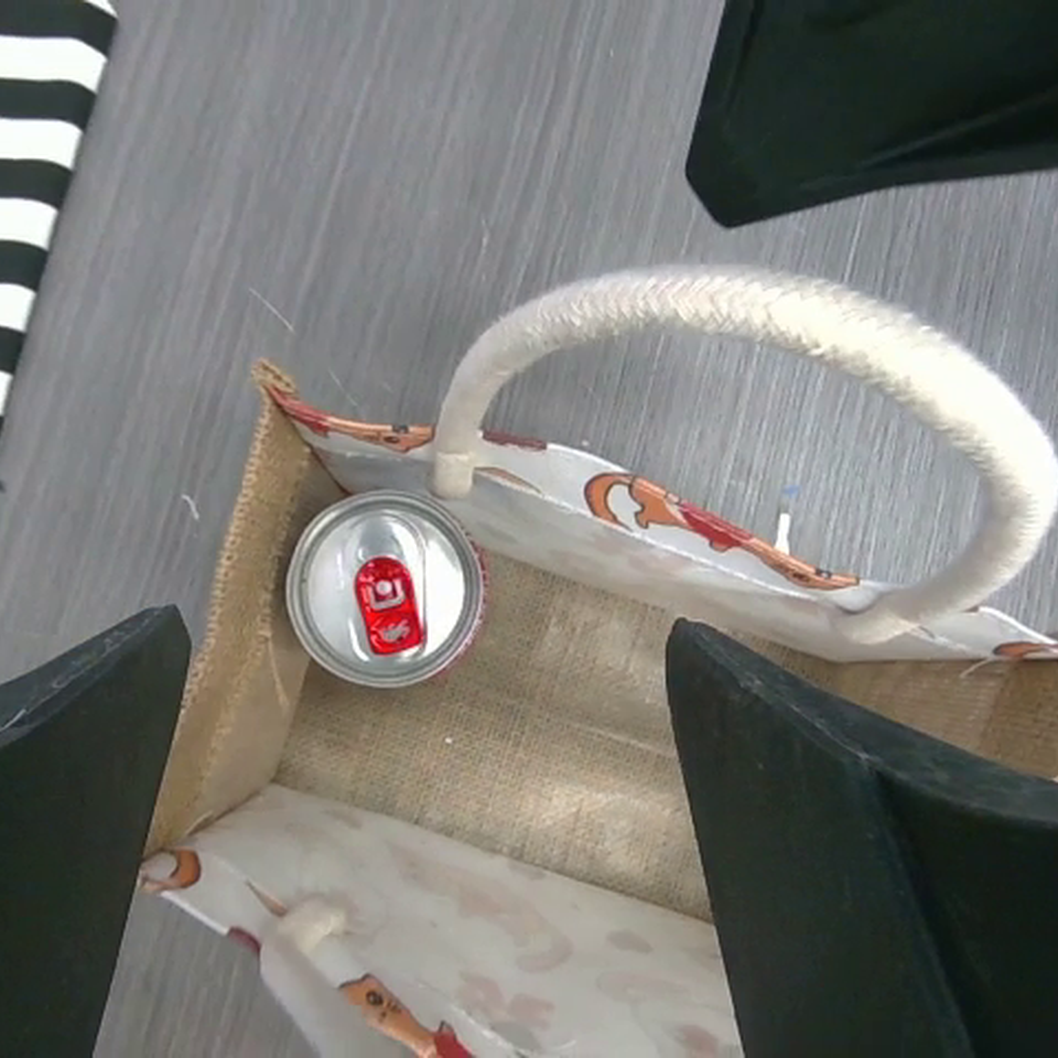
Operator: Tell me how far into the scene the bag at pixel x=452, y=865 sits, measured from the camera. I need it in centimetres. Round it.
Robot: about 31 centimetres
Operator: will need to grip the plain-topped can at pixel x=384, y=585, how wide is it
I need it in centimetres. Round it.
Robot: about 5 centimetres
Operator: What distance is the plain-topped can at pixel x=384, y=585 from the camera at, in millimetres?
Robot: about 220 millimetres
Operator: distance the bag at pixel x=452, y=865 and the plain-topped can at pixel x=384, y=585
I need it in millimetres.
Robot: about 143 millimetres
